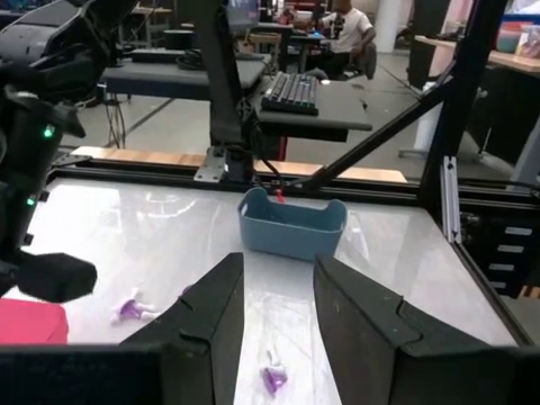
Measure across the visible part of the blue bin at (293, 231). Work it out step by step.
True size: about 13.9 cm
Edges: (240, 217), (341, 233)
Size in pixels = sqrt((341 - 240)^2 + (233 - 217)^2) = 102 px
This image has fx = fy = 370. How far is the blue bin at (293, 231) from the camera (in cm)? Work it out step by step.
Depth = focal length * true size / size in pixels = 370 * 13.9 / 102 = 50.4 cm
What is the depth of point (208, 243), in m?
0.550
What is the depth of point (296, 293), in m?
0.464
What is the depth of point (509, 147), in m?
2.526
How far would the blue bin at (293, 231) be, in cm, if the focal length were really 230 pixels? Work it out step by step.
Depth = focal length * true size / size in pixels = 230 * 13.9 / 102 = 31.3 cm
